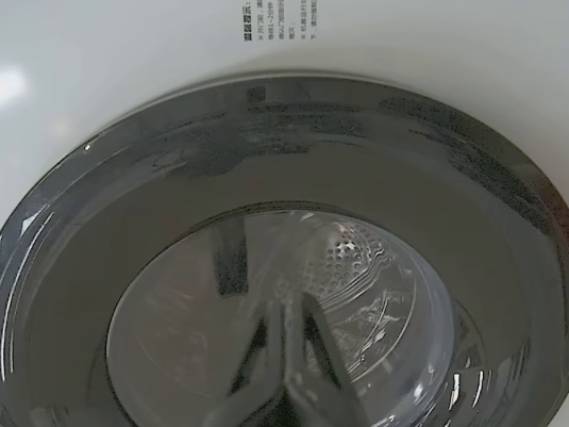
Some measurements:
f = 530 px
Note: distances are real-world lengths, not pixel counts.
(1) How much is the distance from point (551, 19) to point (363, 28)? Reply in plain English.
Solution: Close to 11.6 centimeters.
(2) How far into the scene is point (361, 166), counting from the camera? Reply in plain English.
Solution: Approximately 32.9 centimeters.
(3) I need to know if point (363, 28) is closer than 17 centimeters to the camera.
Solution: no
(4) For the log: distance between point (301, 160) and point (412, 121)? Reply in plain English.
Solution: That's roughly 7.1 centimeters.
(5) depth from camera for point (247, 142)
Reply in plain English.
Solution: 31.9 centimeters from the camera.
